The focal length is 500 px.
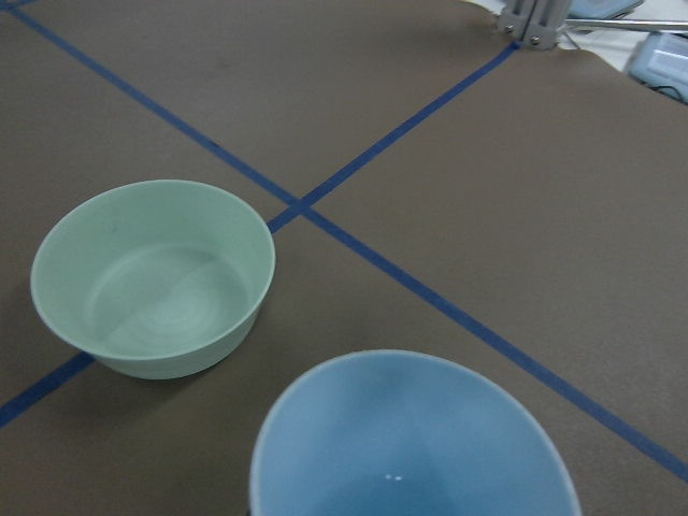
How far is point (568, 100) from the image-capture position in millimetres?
476

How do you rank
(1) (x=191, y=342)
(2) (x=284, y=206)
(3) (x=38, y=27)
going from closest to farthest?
(1) (x=191, y=342) < (2) (x=284, y=206) < (3) (x=38, y=27)

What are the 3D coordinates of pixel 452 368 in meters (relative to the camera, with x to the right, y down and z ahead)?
(0.041, 0.042, 0.188)

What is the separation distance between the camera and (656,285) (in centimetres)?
33.9

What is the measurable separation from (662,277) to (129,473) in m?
0.351

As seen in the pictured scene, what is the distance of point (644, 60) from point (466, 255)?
366 mm

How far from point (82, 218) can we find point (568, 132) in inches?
15.50

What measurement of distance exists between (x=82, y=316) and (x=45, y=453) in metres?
0.068

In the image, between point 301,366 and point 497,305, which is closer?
point 301,366

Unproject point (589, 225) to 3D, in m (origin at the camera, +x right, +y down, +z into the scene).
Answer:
(0.183, -0.023, 0.370)

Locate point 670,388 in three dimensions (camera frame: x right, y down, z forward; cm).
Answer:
(19.1, 7.7, 28.9)

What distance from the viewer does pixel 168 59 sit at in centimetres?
44.9

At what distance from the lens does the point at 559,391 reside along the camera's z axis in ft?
0.918

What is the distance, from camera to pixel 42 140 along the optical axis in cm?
36.6

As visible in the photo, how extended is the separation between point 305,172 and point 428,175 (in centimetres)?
9.5

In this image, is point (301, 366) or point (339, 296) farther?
point (339, 296)

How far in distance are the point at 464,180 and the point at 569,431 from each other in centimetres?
19.6

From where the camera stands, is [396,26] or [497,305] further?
[396,26]

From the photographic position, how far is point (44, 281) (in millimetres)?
242

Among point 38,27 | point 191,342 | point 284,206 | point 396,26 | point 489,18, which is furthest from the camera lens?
point 489,18

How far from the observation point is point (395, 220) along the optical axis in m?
0.350

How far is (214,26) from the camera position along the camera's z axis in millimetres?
496

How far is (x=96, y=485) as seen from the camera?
0.225 meters
